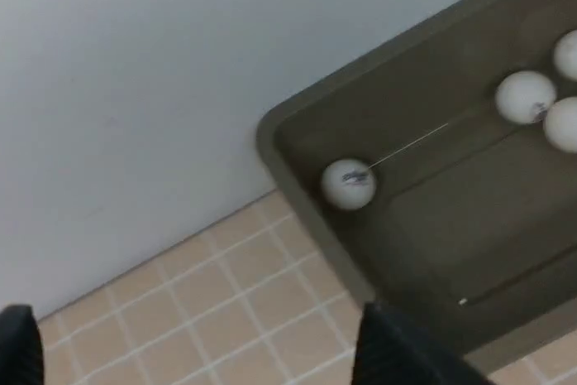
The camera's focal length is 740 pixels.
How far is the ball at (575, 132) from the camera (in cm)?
52.9
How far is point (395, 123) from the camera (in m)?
0.57
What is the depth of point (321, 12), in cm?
49.1
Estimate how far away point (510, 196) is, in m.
0.55
